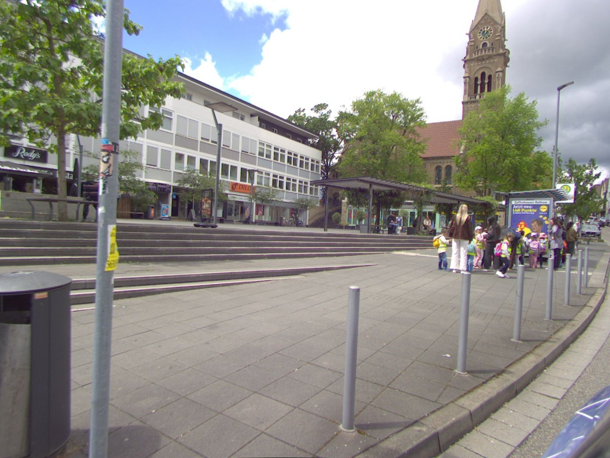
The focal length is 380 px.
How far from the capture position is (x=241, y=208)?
1782 inches

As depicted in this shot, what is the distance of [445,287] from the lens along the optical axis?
8.16 m

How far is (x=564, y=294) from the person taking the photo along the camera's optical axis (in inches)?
322

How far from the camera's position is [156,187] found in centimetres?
3209

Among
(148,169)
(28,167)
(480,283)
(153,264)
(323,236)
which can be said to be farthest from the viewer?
(148,169)

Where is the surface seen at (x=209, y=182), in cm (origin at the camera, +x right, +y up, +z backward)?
(-807, 377, -3141)

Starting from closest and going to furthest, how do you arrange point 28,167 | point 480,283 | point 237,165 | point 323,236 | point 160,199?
point 480,283 < point 323,236 < point 28,167 < point 160,199 < point 237,165

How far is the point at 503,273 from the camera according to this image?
33.6ft

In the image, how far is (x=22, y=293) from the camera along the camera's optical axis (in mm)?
5154

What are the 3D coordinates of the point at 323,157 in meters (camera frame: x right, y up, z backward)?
(2.98, 11.60, -64.03)

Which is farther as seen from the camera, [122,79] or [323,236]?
[323,236]

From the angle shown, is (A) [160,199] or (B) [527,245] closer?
(B) [527,245]

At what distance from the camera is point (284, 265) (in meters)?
9.22

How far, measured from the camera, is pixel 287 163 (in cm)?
4939

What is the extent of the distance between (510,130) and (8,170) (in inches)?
1946

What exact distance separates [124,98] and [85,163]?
30.4 m

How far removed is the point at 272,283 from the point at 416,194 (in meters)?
15.9

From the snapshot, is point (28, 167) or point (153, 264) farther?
point (28, 167)

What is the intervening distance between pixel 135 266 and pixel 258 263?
292 cm

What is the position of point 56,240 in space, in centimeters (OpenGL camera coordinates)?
(-515, -23, -757)

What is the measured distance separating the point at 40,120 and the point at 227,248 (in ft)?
16.7

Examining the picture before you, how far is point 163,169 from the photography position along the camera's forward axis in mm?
33398

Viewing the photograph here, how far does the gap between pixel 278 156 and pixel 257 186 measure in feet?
18.6
